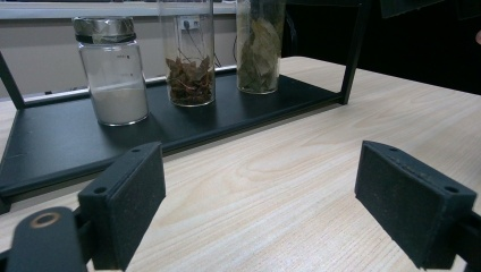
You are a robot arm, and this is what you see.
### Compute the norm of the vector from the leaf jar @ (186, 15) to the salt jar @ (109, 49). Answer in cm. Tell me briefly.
distance from the leaf jar @ (186, 15) to the salt jar @ (109, 49) is roughly 9.0 cm

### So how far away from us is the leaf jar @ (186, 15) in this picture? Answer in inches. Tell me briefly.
The camera is separated from the leaf jar @ (186, 15) by 10.5 in.

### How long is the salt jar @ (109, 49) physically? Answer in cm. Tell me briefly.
At full length, the salt jar @ (109, 49) measures close to 10.5 cm.

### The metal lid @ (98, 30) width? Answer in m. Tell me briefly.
A gripper closing on the metal lid @ (98, 30) needs an opening of about 0.021 m.

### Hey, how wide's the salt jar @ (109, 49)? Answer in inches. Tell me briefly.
The estimated width of the salt jar @ (109, 49) is 2.1 in.

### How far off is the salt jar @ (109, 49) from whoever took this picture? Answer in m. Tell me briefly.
Measured from the camera, the salt jar @ (109, 49) is 0.231 m away.

